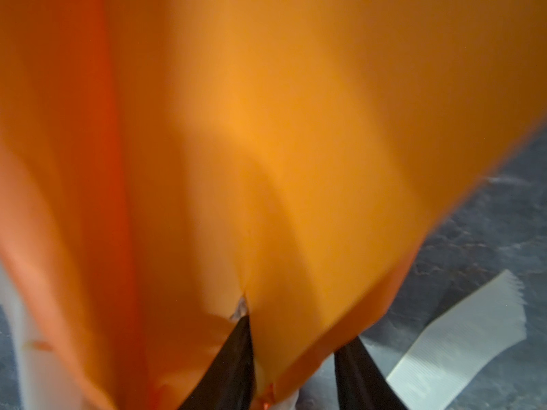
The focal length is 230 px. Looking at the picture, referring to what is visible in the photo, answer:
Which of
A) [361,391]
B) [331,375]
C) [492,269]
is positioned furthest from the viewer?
[331,375]

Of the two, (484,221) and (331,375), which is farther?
(331,375)

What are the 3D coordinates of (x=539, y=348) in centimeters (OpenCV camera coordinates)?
(10.1, 5.1, 8.0)

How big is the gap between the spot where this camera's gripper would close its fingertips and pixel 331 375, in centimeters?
3.9

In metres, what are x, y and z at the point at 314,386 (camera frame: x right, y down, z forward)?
(0.021, 0.084, 0.115)

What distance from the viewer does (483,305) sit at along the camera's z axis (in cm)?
8.3

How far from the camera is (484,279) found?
0.268 ft

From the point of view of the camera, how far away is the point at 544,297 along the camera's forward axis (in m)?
0.08

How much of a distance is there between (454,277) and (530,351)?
3.8 centimetres

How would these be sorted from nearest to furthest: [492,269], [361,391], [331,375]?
[361,391]
[492,269]
[331,375]

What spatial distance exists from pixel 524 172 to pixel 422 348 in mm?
75

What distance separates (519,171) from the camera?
0.234 ft

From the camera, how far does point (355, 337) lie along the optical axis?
0.255 ft

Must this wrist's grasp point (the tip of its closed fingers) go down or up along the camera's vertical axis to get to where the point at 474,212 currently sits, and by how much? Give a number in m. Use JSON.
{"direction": "up", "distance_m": 0.045}

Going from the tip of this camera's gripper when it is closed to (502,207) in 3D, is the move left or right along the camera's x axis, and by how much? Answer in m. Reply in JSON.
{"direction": "right", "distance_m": 0.074}

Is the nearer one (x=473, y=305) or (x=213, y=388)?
(x=213, y=388)

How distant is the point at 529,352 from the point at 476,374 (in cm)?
2.1

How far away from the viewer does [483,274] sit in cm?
8.1

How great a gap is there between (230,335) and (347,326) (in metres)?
0.05

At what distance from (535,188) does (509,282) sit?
0.03m

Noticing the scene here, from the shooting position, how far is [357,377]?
63 millimetres

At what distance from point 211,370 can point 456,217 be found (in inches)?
3.73

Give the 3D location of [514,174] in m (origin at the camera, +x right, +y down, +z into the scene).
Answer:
(0.083, -0.010, 0.072)

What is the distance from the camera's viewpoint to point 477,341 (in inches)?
3.42

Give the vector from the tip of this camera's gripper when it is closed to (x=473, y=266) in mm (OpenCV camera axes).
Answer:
(68, -26, -14)

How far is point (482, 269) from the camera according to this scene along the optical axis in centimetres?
8.1

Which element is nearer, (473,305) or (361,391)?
(361,391)
